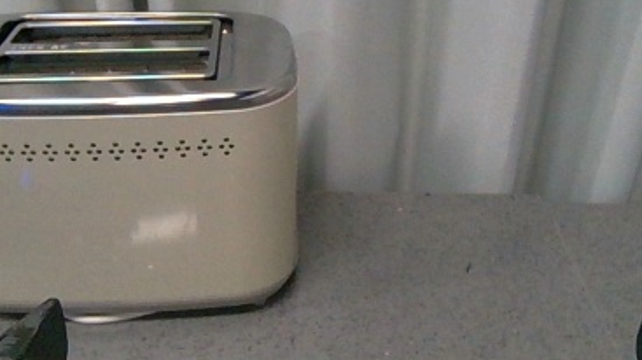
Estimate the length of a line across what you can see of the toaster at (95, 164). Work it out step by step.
Real size ≈ 22.1 cm
Opposite edges: (95, 14), (95, 320)
Apparent size = 320 − 14 = 306 px
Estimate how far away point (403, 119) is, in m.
0.67
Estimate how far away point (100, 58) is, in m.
0.46
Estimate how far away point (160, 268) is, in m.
0.47
